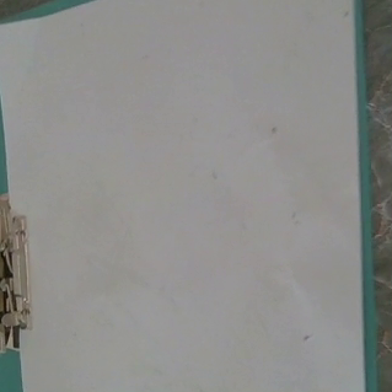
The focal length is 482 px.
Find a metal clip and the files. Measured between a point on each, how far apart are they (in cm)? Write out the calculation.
Metal clip: at (2, 276), depth ≈ 30.0 cm
Files: at (184, 220), depth ≈ 24.8 cm
Difference across the image ≈ 12.4 cm
Depth difference = 30.0 - 24.8 = 5.2 cm
Total distance = √(difference across the image² + depth difference²) = √(12.4² + 5.2²) = 13.4 cm
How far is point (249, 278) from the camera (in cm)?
23.7
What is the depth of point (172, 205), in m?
0.250
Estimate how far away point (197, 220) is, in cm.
24.6
